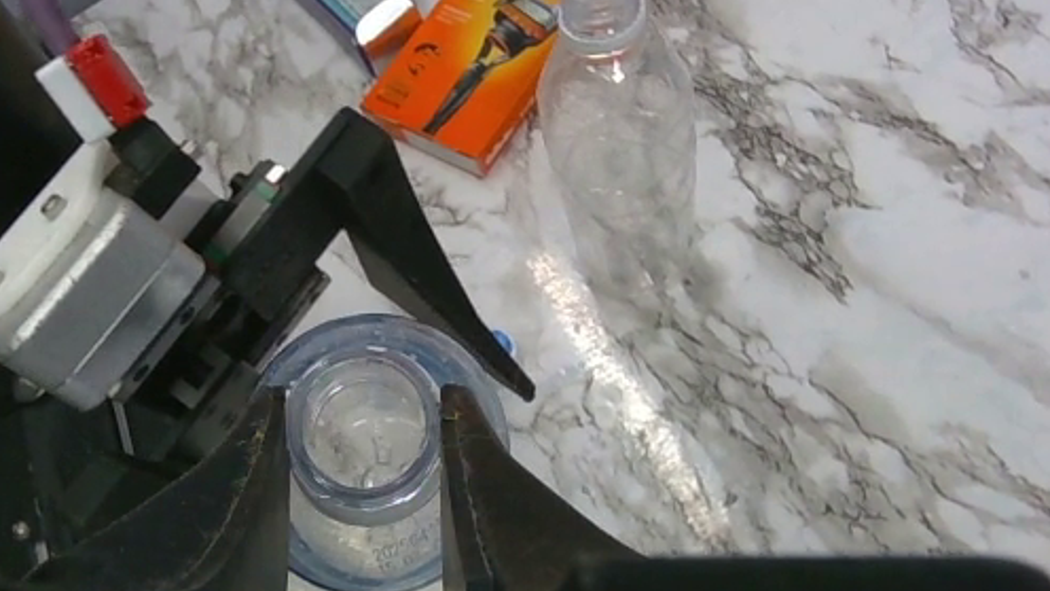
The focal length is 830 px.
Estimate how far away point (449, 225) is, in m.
0.519
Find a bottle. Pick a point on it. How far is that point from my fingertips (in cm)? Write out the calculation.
Where the fingertips would meet: pixel (371, 407), depth ≈ 14.9 cm
Bottle: pixel (614, 96), depth ≈ 31.5 cm
Ahead = object depth - fingertip depth = 31.5 - 14.9 = 16.6 cm
Right of the fingertips ≈ 8.6 cm
Down from the fingertips ≈ -9.6 cm
Distance = √(ahead² + right² + down²) = √(16.6² + 8.6² + (-9.6)²) = 21.0 cm
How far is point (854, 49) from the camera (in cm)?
47.8
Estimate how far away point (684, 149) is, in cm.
35.0
